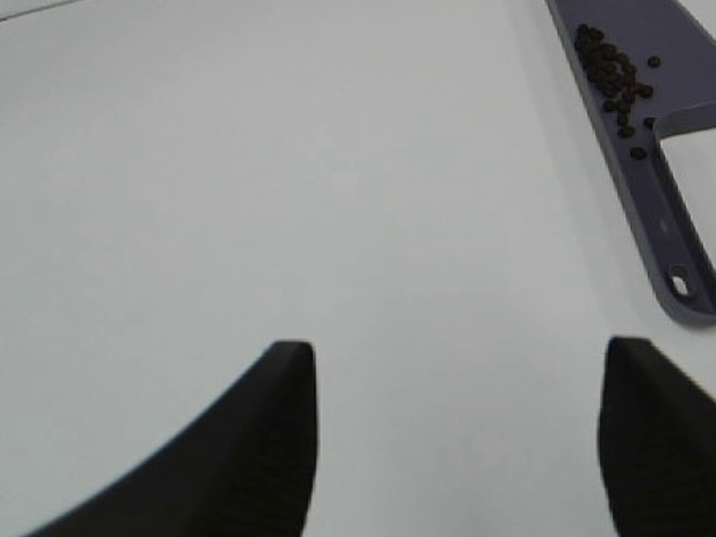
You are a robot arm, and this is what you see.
Is the dustpan handle near x=681, y=262 beyond where the jaws end up after a 60 cm advance along their pointing direction?
Answer: No.
How far do the fingertips need to slide left or right to match up with the dustpan handle near x=681, y=262?
Answer: Right by 12.7 cm.
